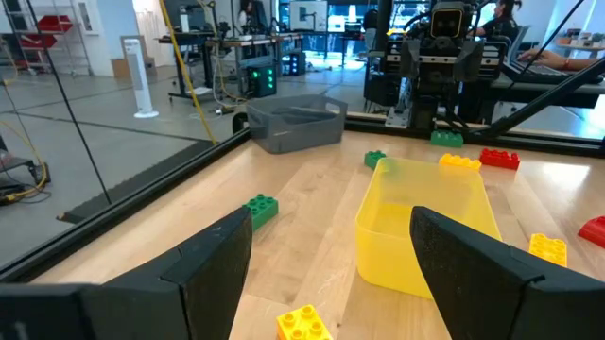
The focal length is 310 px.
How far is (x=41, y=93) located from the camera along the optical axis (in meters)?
4.234

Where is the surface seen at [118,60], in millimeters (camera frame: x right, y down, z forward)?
(-2975, -1795, 4845)

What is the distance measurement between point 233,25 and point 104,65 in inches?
96.47

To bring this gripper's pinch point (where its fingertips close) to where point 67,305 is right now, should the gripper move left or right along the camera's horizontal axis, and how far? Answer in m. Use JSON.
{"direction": "left", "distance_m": 0.038}

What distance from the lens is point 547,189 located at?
0.476 m

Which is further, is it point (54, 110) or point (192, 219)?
point (54, 110)

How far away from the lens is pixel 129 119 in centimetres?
357.4

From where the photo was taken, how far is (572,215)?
0.407 metres

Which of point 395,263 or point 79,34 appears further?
point 79,34

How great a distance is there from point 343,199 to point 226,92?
3.860 meters

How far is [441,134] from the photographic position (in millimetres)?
646

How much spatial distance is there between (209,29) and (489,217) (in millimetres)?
4349

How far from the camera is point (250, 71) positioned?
393.8 cm

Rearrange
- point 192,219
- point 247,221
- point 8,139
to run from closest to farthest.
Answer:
point 247,221
point 192,219
point 8,139

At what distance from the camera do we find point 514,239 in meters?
0.363

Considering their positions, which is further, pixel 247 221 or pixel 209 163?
pixel 209 163

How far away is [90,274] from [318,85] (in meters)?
3.878

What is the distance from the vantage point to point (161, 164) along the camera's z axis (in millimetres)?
2492

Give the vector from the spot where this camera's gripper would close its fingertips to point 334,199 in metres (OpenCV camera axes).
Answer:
(0.032, 0.019, 0.335)

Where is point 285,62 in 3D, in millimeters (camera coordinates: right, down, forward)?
(-270, -1580, 4375)

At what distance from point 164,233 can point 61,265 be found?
4.02 inches

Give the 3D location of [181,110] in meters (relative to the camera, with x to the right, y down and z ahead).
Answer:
(-1.577, -0.793, 3.887)

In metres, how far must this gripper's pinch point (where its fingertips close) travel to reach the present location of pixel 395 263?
0.186

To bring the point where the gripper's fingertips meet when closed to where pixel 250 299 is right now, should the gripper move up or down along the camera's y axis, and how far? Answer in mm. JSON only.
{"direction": "down", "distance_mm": 98}

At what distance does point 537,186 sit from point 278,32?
14.270ft

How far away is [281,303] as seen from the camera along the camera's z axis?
0.907 feet

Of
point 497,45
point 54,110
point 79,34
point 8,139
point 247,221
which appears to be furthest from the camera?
point 79,34
